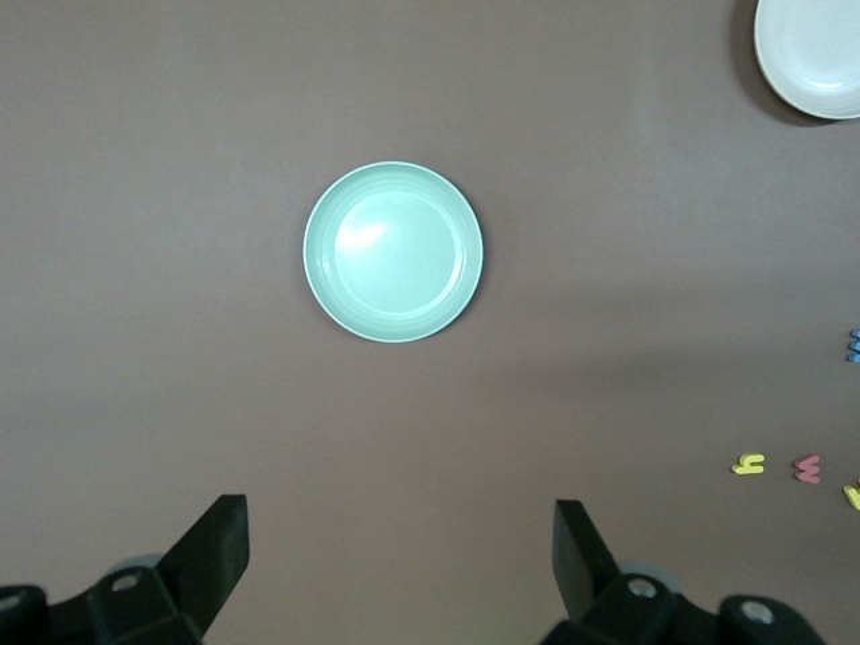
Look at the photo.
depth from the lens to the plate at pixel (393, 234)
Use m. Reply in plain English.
That's 0.597 m.
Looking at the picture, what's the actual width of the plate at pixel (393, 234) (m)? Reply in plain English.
Roughly 0.198 m.
